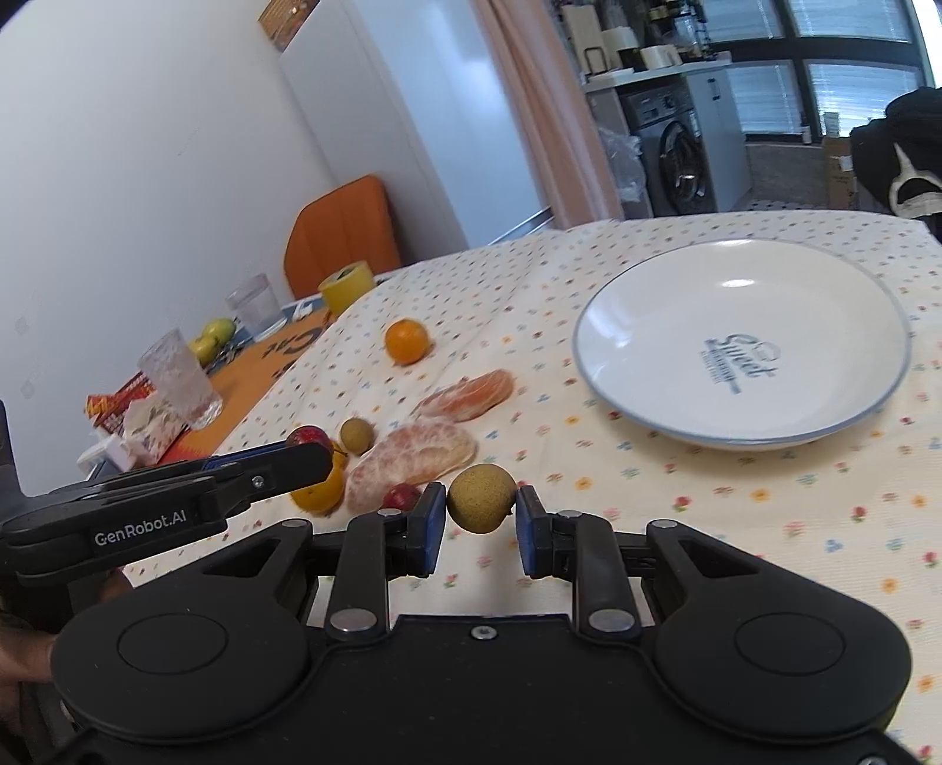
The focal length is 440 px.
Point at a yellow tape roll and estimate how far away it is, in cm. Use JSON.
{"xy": [351, 282], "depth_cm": 58.3}
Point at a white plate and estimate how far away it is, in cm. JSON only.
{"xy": [743, 343], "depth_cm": 24.1}
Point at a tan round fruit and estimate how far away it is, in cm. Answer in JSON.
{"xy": [482, 492], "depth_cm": 13.5}
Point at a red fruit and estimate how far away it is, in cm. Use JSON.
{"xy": [404, 492], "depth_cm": 24.1}
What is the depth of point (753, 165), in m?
2.006
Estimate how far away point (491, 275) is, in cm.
49.8
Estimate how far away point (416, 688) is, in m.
0.044
